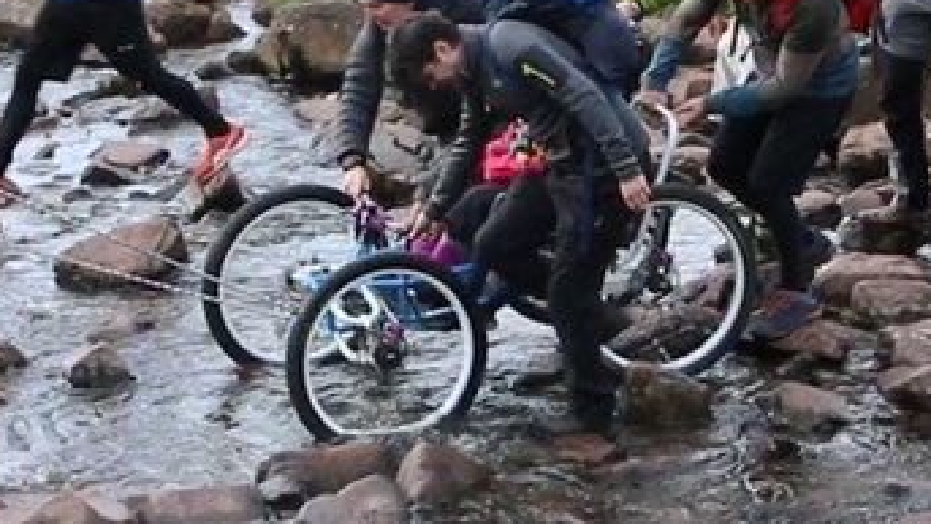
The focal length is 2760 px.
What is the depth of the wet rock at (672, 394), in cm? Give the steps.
Edges: (620, 398), (713, 398)
Real span ≈ 33.7 cm
Span in the image = 713 − 620 = 93 px
Depth = focal length × real span / span in the image = 2760 × 33.7 / 93 = 1000.1 cm
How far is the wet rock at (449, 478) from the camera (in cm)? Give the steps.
Edges: (395, 476), (492, 476)
Real span ≈ 32.6 cm
Span in the image = 492 − 395 = 97 px
Depth = focal length × real span / span in the image = 2760 × 32.6 / 97 = 927.6 cm
